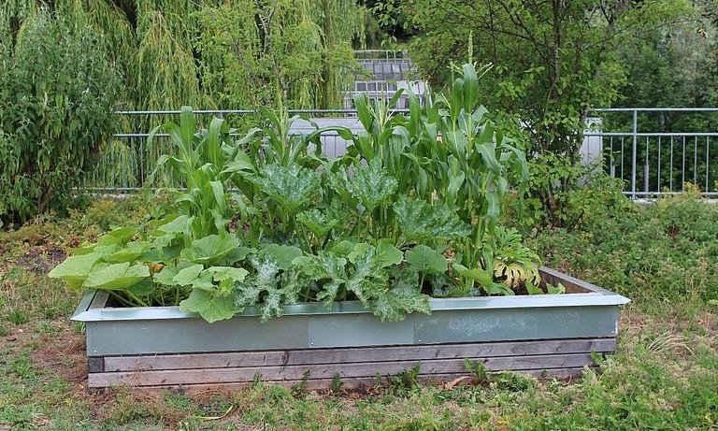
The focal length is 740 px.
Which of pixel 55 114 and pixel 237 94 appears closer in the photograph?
pixel 55 114

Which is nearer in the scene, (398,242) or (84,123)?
(398,242)

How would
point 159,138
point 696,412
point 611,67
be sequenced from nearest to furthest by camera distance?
point 696,412 < point 611,67 < point 159,138

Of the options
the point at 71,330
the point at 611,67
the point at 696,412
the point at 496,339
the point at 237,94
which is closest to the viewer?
the point at 696,412

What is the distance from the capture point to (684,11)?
6.95 m

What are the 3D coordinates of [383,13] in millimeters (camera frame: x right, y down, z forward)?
(260, -2119, 7801)

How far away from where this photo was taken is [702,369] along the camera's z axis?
3.50m

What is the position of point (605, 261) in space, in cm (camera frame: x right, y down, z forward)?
(201, 37, 606)

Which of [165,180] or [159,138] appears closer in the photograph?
[165,180]

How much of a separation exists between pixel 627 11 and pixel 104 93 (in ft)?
18.1

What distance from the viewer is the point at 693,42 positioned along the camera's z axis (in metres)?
15.0

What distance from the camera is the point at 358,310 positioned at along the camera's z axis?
144 inches

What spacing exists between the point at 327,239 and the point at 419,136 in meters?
0.81

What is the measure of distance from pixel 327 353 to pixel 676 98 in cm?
1316

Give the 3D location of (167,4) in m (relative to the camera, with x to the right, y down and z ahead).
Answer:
(-2.88, -3.19, 11.21)

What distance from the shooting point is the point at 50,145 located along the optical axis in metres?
7.91

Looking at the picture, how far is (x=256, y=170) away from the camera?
4.04m

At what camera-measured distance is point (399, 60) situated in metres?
12.7

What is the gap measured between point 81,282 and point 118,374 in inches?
28.8

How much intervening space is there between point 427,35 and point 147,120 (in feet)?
16.9

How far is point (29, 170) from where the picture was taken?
808 centimetres

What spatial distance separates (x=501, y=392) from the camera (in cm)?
359

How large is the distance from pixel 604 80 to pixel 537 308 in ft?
13.9
